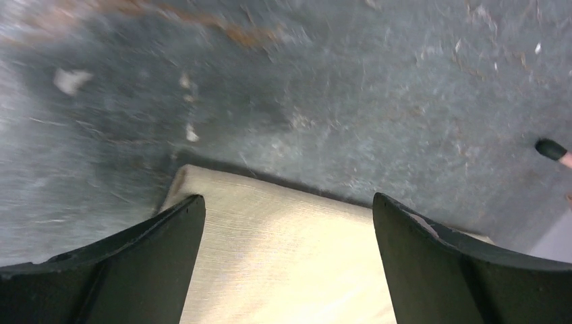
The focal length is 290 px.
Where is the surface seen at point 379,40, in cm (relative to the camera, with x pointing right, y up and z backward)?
(4.8, 6.7, -15.8)

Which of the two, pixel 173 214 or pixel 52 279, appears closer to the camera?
pixel 52 279

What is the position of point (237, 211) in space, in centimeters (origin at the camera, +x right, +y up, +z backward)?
(-3.1, -2.8, -16.9)

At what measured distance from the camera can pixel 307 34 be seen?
136 mm

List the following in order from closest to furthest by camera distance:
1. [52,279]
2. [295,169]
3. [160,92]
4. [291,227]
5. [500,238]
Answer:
[52,279]
[160,92]
[295,169]
[291,227]
[500,238]

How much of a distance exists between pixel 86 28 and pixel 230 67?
5.2cm

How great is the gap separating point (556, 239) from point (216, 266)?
2.785ft

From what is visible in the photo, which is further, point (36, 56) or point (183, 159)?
point (183, 159)

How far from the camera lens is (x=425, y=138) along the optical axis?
0.746 ft

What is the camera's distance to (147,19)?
0.103 meters

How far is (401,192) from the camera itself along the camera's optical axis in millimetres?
250

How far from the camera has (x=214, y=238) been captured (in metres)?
0.171

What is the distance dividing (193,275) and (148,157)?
8.7 centimetres

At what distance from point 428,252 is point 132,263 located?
3.39 inches

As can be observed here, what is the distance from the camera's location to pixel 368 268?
28.6 cm

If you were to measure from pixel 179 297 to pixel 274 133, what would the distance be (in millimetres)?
87

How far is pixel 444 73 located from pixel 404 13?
6.4 cm

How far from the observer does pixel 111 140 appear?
0.385ft

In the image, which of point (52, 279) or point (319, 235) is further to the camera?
point (319, 235)

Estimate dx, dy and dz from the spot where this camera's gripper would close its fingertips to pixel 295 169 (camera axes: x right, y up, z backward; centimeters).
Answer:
(0.5, 1.5, -2.7)

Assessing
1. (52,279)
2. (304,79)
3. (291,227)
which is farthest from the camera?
(291,227)

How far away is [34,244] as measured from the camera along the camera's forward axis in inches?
4.84

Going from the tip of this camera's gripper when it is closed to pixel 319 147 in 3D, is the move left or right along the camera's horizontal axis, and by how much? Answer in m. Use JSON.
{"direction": "right", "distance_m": 0.019}

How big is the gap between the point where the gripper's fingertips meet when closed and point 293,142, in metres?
0.034

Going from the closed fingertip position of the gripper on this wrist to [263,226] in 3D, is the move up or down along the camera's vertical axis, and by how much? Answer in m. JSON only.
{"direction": "down", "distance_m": 0.022}

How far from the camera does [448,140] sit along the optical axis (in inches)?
9.71

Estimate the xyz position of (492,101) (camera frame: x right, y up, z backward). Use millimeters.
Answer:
(174, 53, -249)
